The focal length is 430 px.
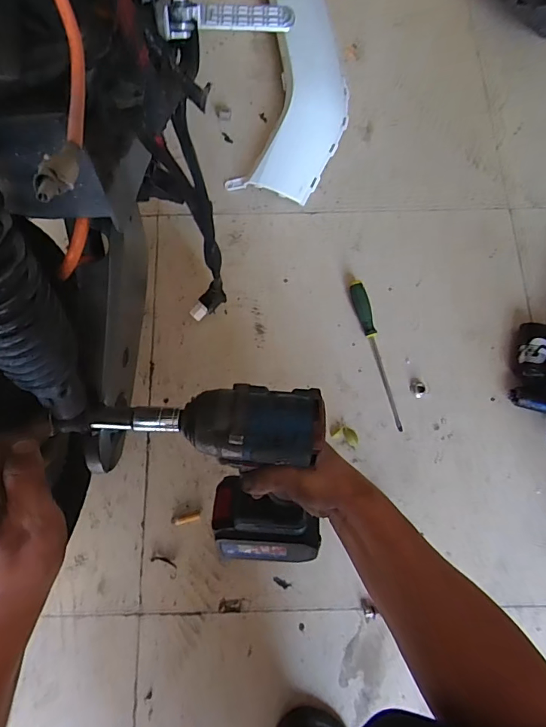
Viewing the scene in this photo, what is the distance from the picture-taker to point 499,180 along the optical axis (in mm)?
733

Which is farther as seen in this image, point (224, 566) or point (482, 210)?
point (482, 210)

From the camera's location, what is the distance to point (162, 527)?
0.61m

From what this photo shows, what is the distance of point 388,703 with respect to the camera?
579 millimetres

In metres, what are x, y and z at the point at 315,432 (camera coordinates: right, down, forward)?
(0.033, 0.053, 0.347)

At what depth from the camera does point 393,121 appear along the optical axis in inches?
29.90

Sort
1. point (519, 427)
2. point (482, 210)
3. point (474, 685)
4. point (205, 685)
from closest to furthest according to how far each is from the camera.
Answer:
1. point (474, 685)
2. point (205, 685)
3. point (519, 427)
4. point (482, 210)

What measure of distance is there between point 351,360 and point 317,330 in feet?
0.23

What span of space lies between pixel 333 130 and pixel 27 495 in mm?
718

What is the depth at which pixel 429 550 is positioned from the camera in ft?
1.31

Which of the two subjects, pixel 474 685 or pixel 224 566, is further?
pixel 224 566

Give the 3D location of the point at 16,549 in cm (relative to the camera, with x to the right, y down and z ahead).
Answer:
(-16.1, 11.6, 27.5)

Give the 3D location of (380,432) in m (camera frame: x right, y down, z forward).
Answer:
(0.157, 0.099, 0.653)

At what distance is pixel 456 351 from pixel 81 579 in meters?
0.62

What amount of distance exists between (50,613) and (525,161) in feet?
3.30

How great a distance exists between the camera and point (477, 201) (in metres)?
0.73

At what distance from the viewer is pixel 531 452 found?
25.33 inches

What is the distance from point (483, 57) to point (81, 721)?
3.965 ft

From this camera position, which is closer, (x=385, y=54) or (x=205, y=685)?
(x=205, y=685)

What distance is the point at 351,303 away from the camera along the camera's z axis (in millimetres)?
681

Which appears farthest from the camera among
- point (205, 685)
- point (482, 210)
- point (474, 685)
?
point (482, 210)

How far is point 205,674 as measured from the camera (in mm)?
581

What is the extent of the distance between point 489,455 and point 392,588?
330 millimetres
